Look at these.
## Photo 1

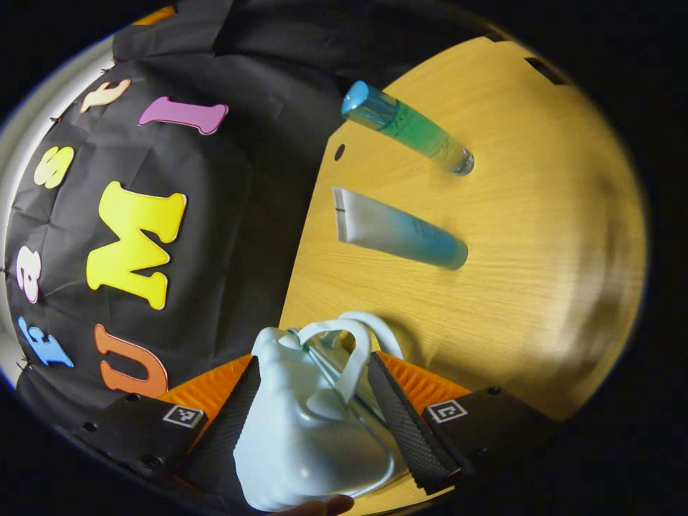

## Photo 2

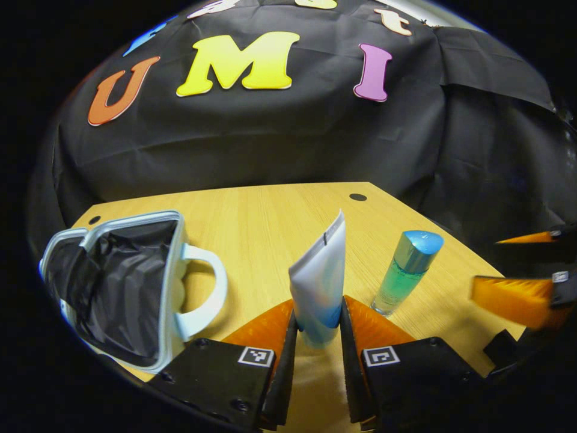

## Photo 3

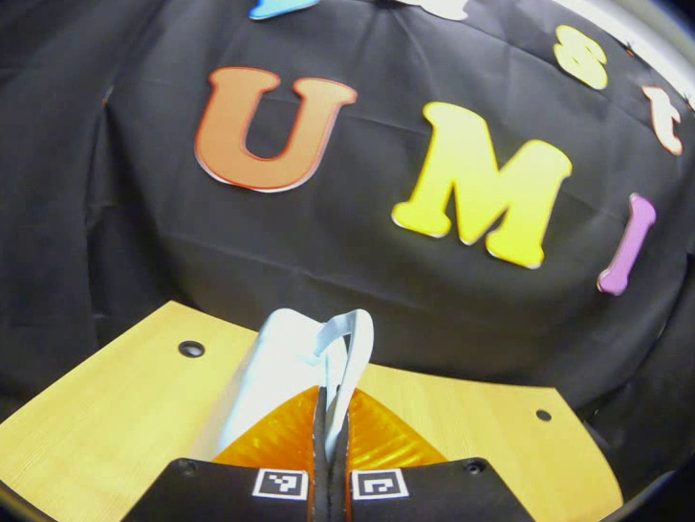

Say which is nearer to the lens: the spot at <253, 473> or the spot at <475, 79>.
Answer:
The spot at <253, 473>
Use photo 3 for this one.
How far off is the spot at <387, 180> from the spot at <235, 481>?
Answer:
57.2 centimetres
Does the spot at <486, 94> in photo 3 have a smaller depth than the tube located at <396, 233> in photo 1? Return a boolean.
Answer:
False
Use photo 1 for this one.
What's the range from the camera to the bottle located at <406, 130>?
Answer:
16.5 centimetres
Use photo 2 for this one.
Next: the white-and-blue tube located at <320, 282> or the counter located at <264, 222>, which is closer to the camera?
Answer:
The white-and-blue tube
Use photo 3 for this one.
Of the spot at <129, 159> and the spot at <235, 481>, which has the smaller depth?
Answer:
The spot at <235, 481>
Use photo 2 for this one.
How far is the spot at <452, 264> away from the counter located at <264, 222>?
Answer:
40.9 centimetres
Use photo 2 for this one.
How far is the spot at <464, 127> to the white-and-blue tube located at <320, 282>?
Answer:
91.1 centimetres
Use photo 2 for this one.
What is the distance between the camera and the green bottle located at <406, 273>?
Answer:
14.0 centimetres
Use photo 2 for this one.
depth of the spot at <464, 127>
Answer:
45.7 centimetres
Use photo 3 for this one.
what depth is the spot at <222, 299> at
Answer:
62.8 centimetres
